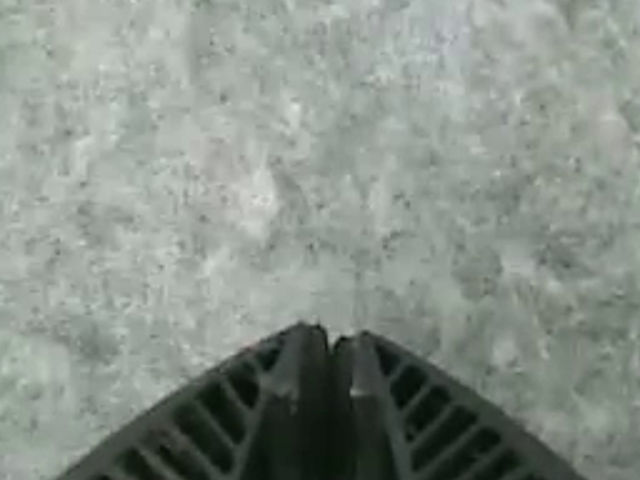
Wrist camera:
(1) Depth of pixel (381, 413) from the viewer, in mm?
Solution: 117 millimeters
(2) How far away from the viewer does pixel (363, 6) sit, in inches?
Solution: 5.6 inches
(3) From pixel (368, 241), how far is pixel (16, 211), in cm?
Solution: 4.5 centimeters
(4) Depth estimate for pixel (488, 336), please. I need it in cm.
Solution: 13.7 centimeters
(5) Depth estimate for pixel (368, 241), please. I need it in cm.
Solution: 14.0 centimeters
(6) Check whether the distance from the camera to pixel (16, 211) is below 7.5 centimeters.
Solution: no
